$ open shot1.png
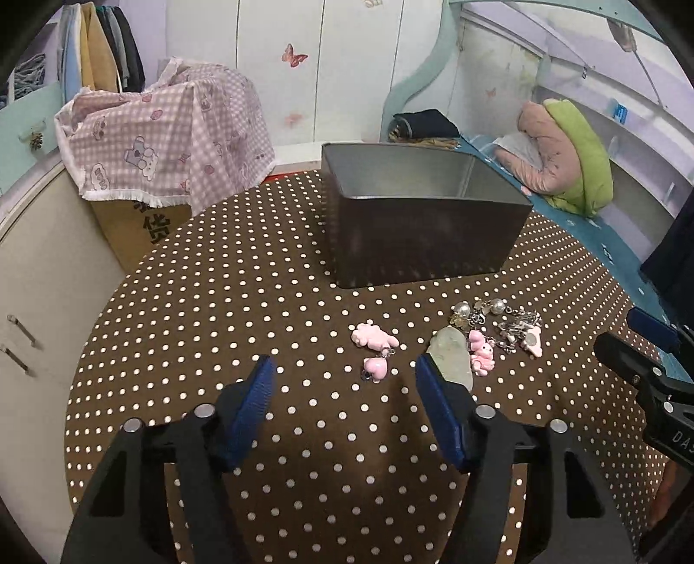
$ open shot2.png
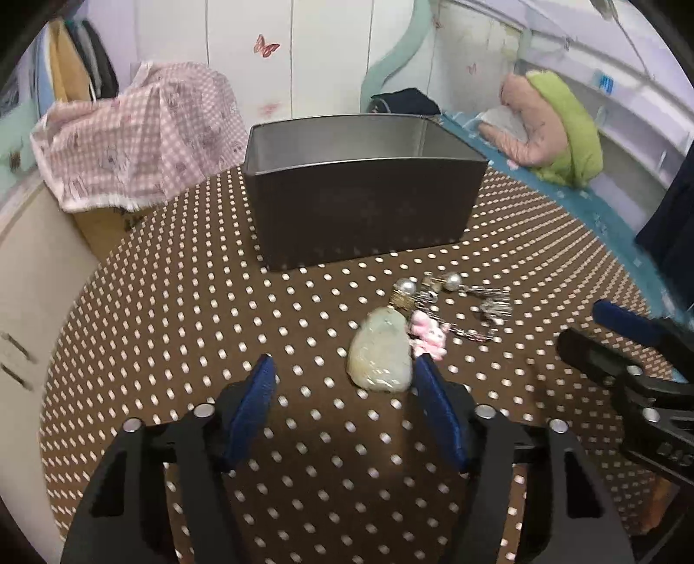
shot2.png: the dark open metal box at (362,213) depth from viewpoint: 0.147 meters
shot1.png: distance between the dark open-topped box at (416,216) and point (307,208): 0.131 meters
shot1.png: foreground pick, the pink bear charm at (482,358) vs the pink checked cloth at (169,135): The pink bear charm
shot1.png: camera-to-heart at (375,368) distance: 0.135 meters
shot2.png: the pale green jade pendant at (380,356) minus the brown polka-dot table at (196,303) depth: -0.026 meters
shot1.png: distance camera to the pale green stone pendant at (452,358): 0.141 meters
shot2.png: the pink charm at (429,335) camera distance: 0.133 meters
